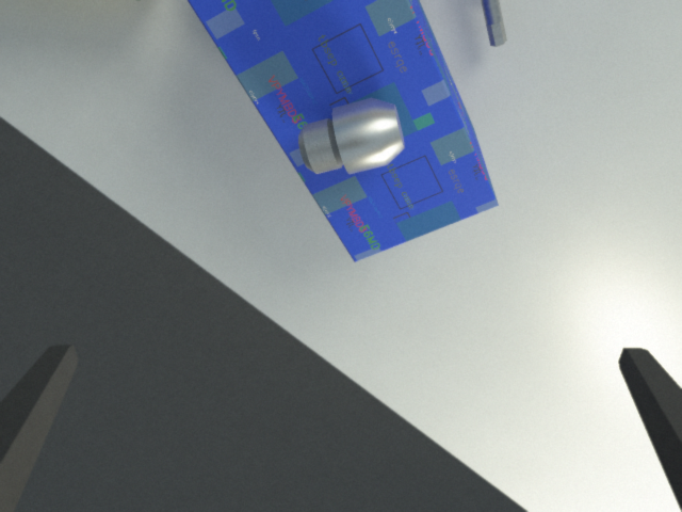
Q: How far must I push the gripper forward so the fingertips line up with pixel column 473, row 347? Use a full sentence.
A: The along-axis distance from the fingertips to pixel column 473, row 347 works out to 208 mm.
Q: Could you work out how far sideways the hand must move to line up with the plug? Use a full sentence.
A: The lateral move that lines the hand up with the plug is 2 mm right.
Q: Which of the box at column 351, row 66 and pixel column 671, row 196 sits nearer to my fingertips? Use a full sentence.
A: When the box and pixel column 671, row 196 are compared by distance to the fingertips, the closer is the box.
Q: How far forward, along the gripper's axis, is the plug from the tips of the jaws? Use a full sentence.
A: The approach-axis offset between the TCP and the plug is 113 mm.
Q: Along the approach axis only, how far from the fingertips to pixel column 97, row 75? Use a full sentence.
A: In the pointing direction, the distance still to close between the jaws and pixel column 97, row 75 is 210 mm.
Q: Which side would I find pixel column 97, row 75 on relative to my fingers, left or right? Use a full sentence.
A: Measured against the claw, pixel column 97, row 75 lies left.
